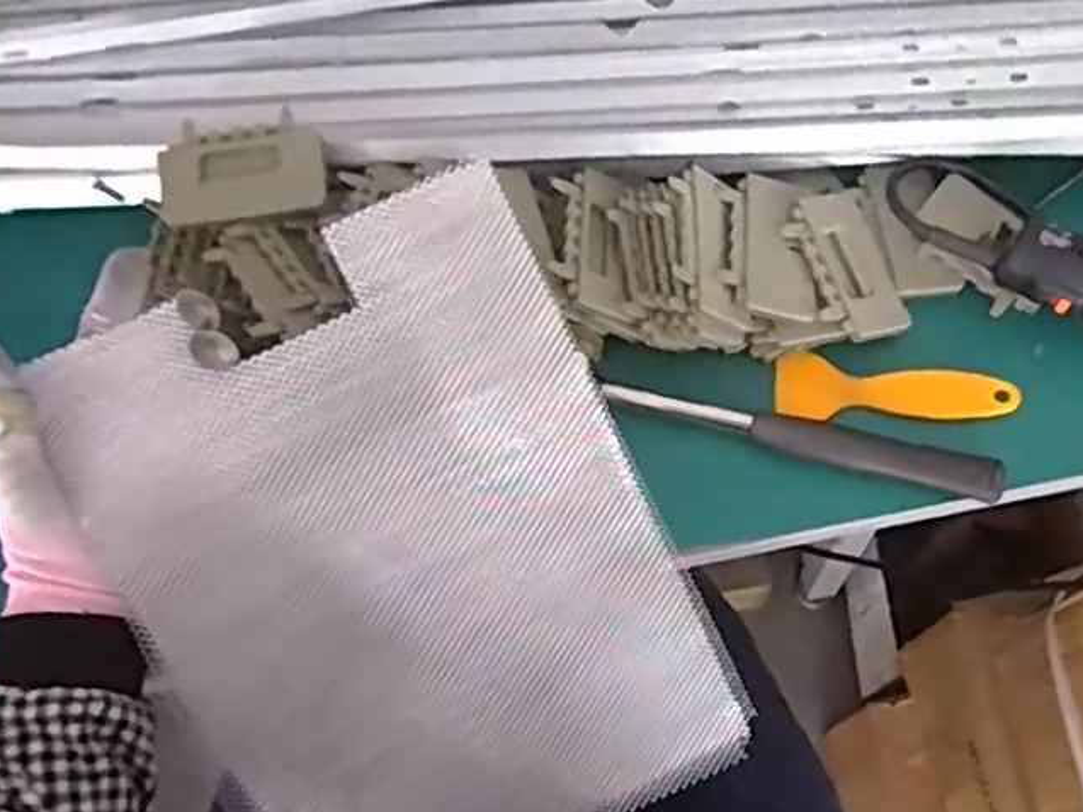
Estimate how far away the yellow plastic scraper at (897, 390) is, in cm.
52.5
